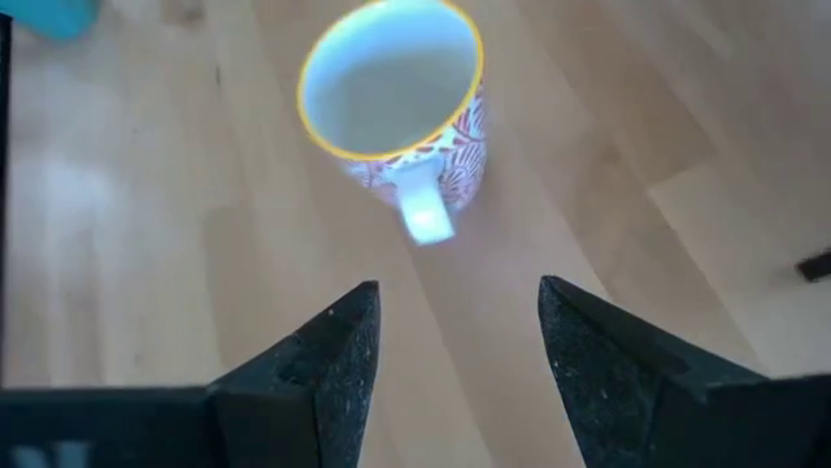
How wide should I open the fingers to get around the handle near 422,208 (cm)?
From the image, the width of the handle near 422,208 is estimated at 1.7 cm.

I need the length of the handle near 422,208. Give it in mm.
From one end to the other, the handle near 422,208 is roughly 32 mm.

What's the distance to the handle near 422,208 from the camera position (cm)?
The handle near 422,208 lies at roughly 17.0 cm from the camera.

